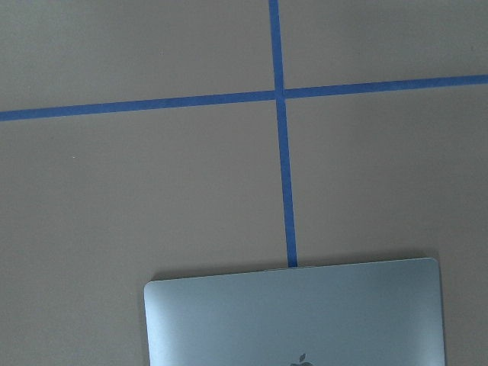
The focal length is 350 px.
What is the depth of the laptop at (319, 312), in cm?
35.9
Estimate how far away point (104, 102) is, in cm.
37.2
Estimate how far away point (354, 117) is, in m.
0.371
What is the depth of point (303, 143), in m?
0.372
